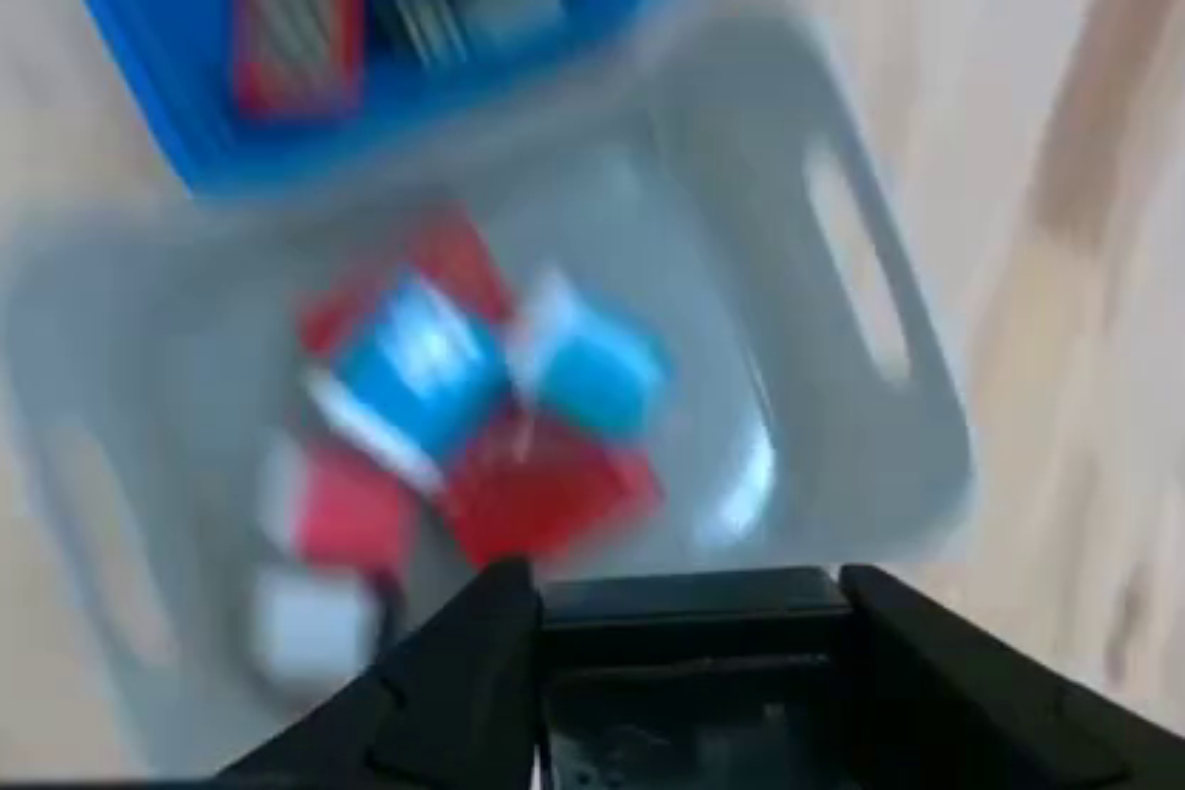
Operator: Looking at the picture, what's the actual width of the small blue block at pixel column 586, row 365 in cm?
Robot: 3.8 cm
Operator: How far off is the small blue block at pixel column 586, row 365 from whoever took this picture in cm?
Robot: 22.3 cm
